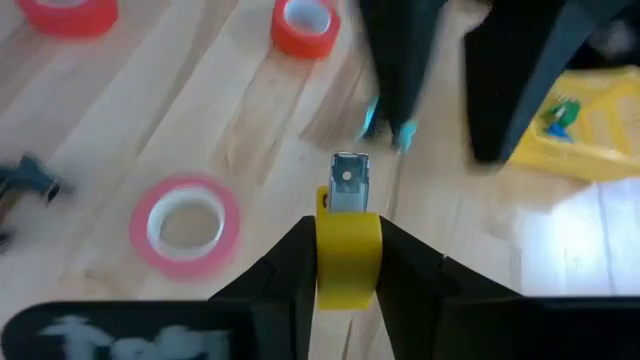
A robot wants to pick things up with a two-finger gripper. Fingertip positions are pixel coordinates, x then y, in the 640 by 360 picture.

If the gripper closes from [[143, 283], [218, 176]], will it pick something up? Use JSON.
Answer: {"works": true}

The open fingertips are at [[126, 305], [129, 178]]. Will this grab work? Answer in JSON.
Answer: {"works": false, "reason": "slips"}

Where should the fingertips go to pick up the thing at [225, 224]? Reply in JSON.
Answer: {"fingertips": [[168, 295], [198, 172]]}

